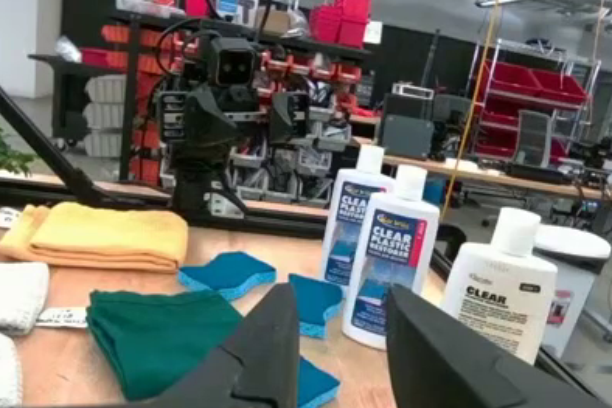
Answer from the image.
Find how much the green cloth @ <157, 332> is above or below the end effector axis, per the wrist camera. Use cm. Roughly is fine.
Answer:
18 centimeters down
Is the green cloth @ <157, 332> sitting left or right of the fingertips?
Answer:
Left
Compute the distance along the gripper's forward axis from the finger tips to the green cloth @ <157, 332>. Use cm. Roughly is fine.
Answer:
26 centimeters
